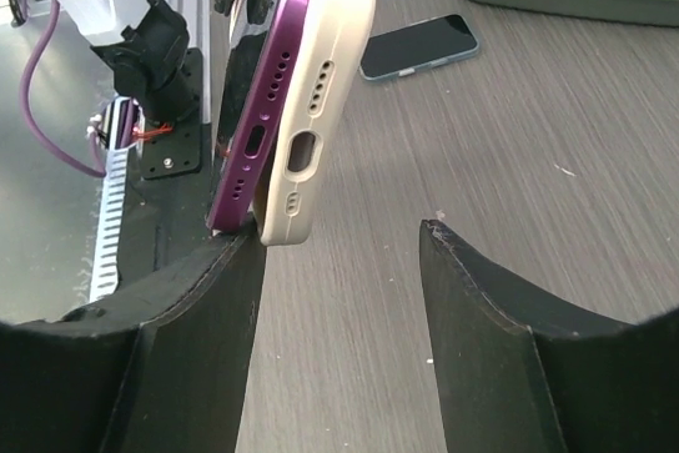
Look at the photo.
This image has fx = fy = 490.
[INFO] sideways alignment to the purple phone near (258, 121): left 1.5 centimetres
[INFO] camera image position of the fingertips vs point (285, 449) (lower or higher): higher
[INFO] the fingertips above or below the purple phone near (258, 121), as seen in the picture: below
